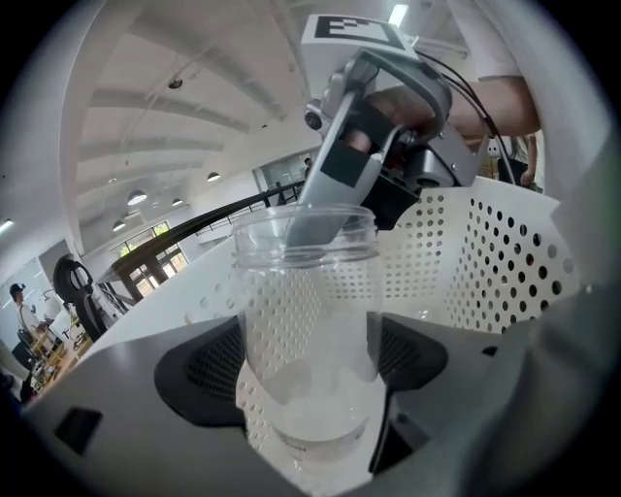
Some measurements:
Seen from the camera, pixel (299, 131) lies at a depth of 4.70 m.
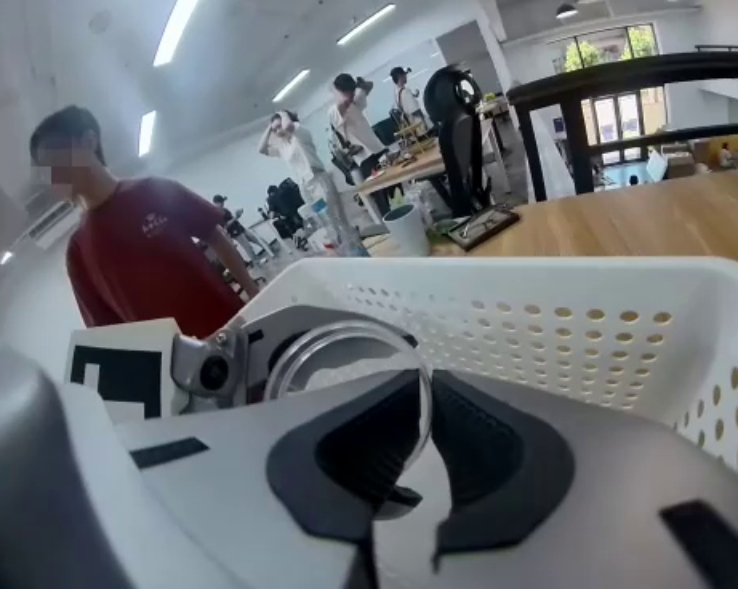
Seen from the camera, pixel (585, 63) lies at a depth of 2.65 m.
